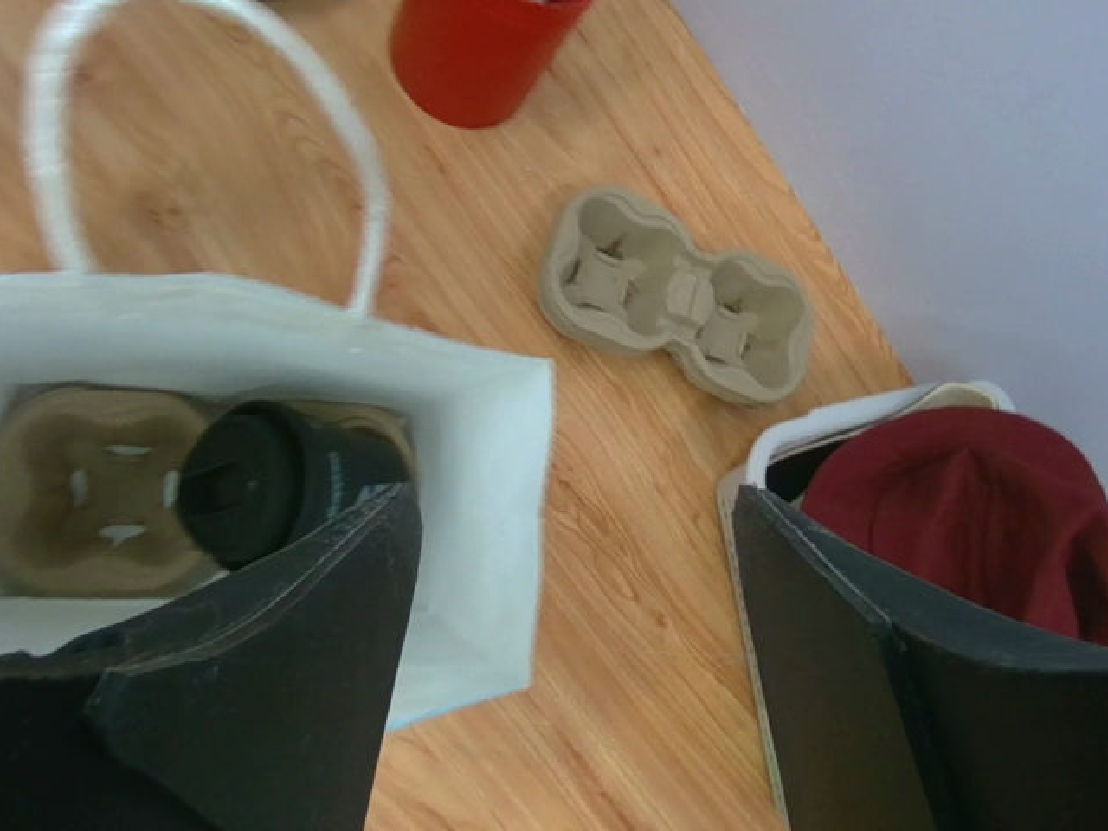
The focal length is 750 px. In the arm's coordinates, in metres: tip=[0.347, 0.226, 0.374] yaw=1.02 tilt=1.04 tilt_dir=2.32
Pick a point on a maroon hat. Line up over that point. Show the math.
Maroon hat: at (956, 492)
Where the gripper would land: (348, 492)
Gap right in the image ≈ 0.345 m
Gap up in the image ≈ 0.000 m
Image right, in the arm's axes = (cos(yaw), sin(yaw)) = (cos(1.02), sin(1.02)) = (0.523, 0.852)
Image up, in the arm's axes = (-sin(yaw), cos(yaw)) = (-0.852, 0.523)
Move = gap right · image right + gap up · image up = 0.345 · (0.523, 0.852) + 0.000 · (-0.852, 0.523) = (0.180, 0.294) m
Goal = tip + move = (0.347, 0.226) + (0.180, 0.294) = (0.527, 0.520) m
Length of the move = √(0.180² + 0.294²) = 0.345 m
Lined up before the move (within 0.02 m)? 0.345 ≥ 0.02, so no
